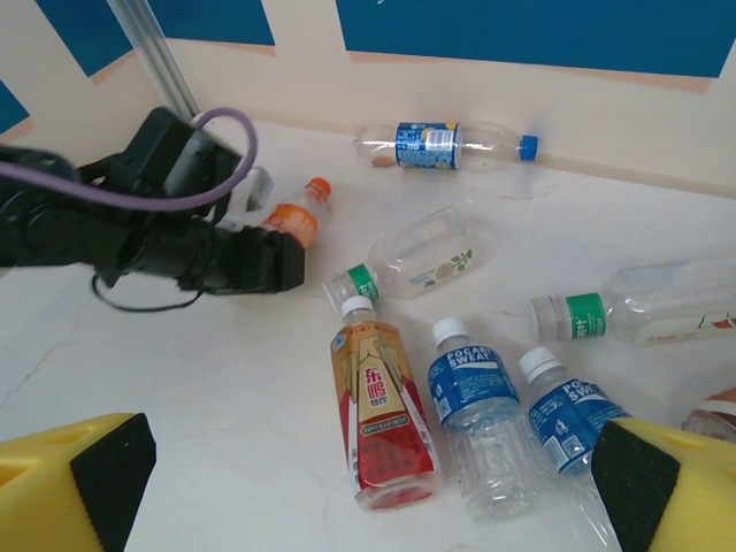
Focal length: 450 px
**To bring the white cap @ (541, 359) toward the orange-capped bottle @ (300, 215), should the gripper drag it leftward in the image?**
yes

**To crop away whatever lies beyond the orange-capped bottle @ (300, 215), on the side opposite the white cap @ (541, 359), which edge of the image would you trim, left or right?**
left

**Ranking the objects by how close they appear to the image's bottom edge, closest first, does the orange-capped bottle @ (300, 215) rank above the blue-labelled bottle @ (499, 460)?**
no

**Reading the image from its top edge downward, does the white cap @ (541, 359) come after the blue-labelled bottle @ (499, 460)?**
no

